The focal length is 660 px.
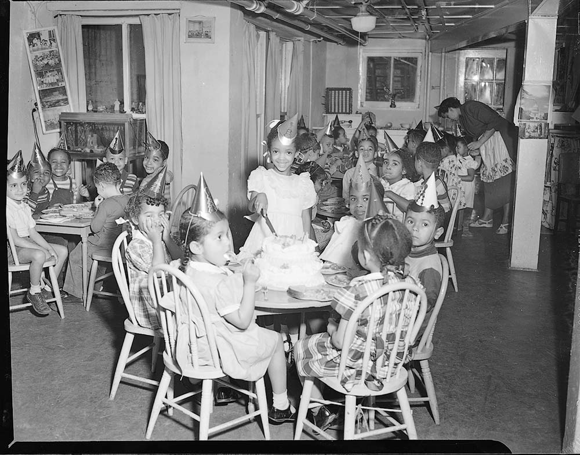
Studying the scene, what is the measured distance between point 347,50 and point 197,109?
14.9ft

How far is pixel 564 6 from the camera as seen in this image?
4.91 m

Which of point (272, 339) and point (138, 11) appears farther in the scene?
point (138, 11)

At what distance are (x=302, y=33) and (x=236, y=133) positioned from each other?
2746 mm

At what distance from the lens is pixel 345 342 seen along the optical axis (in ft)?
7.72

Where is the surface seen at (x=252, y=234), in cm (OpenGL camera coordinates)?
(-21, -4, -366)

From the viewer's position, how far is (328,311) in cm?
352

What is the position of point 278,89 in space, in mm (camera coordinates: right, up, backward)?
(-135, 1640, -7812)

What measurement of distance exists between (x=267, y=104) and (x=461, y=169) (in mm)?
2435

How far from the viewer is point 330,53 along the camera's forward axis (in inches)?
386

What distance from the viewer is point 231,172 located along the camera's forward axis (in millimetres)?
5969

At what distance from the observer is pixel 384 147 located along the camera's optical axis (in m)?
7.86

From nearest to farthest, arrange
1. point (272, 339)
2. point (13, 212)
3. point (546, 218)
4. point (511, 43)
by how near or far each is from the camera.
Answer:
point (272, 339) → point (13, 212) → point (546, 218) → point (511, 43)

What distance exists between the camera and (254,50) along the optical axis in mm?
6707

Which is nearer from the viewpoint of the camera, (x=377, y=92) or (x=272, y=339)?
(x=272, y=339)

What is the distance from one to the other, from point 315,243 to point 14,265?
7.01 ft

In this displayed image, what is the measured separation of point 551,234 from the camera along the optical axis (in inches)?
267

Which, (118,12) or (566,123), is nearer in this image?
(118,12)

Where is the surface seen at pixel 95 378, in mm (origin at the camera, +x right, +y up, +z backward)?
(-1004, -777, -3387)

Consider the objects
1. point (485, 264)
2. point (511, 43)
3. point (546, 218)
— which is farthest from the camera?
point (511, 43)

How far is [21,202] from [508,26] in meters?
4.29

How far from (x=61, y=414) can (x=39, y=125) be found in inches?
143

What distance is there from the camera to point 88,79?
6473mm
